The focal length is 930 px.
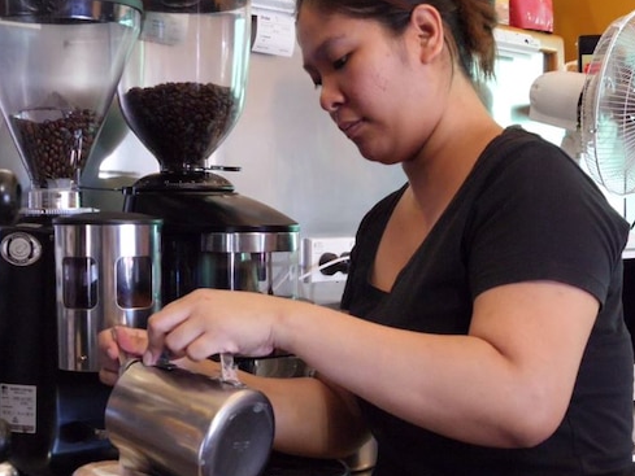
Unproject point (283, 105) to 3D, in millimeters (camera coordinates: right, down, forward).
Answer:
(-63, -242, 1728)

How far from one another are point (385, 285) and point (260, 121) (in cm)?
66

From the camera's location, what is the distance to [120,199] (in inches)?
57.8

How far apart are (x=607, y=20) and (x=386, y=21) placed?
7.68ft

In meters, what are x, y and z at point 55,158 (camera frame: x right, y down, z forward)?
(-0.33, -0.10, 1.17)

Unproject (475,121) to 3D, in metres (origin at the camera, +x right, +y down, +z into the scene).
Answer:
(0.17, -0.13, 1.05)

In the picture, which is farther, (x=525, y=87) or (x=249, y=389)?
(x=525, y=87)

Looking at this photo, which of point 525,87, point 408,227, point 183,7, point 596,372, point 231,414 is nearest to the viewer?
point 231,414

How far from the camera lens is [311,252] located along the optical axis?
67.7 inches

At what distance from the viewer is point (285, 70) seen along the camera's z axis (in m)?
1.73

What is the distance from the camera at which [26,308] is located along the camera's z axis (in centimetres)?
104

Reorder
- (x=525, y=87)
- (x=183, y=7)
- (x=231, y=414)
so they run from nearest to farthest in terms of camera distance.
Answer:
(x=231, y=414) < (x=183, y=7) < (x=525, y=87)

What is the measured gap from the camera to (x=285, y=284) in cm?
148

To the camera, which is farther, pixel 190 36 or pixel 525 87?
pixel 525 87

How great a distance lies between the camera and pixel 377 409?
1036 millimetres

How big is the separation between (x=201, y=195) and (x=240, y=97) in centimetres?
25

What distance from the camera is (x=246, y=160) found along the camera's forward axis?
5.49 ft

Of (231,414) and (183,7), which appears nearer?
(231,414)

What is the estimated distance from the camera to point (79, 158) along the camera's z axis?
3.92ft

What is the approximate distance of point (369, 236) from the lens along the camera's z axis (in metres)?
1.20

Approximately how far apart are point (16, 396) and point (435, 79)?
0.59 m

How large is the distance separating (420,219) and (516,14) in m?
1.22

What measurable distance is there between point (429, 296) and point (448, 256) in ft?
0.15
